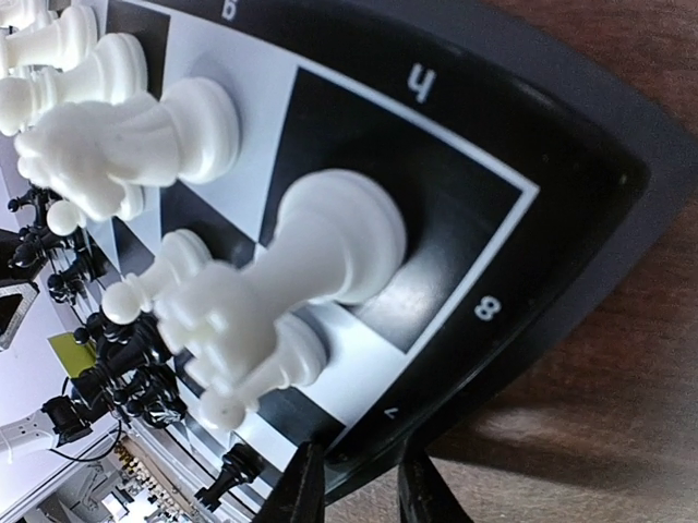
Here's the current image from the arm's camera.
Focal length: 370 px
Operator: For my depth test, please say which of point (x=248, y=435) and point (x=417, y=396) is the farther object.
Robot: Point (x=248, y=435) is further.
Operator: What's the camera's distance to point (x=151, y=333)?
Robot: Approximately 13.3 centimetres.
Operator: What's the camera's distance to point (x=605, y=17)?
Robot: Roughly 3.3 centimetres from the viewpoint.
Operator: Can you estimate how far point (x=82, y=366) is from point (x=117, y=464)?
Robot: ~111.4 centimetres
